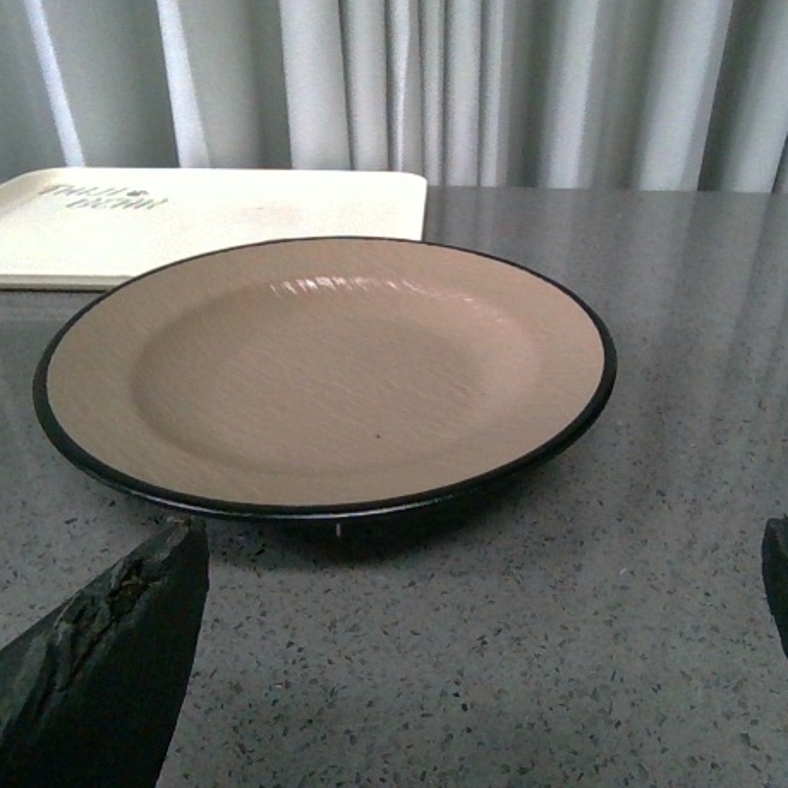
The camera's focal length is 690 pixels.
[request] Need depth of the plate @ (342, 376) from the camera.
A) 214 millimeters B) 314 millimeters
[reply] B)
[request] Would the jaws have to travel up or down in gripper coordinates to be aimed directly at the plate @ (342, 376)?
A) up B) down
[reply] B)
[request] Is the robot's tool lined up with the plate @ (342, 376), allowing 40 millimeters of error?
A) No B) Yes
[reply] A)
